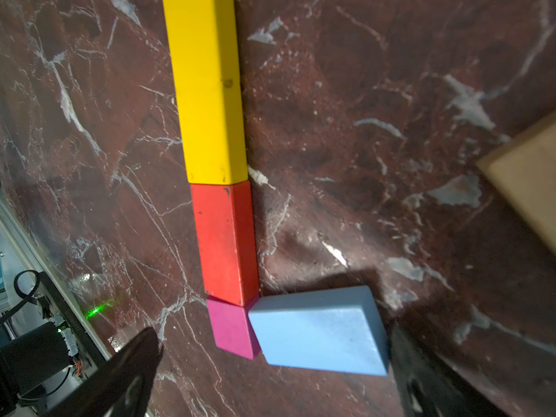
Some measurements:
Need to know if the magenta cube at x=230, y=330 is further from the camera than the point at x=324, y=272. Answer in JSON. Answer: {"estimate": true}
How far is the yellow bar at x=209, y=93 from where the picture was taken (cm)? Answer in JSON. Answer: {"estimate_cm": 10.1}
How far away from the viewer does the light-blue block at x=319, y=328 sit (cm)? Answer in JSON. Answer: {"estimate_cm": 10.3}
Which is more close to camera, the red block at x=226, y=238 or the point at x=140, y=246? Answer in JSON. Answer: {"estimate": "red block at x=226, y=238"}
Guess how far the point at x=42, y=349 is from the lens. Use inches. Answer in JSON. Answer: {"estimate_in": 11.1}
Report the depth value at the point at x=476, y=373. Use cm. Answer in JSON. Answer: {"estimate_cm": 9.0}
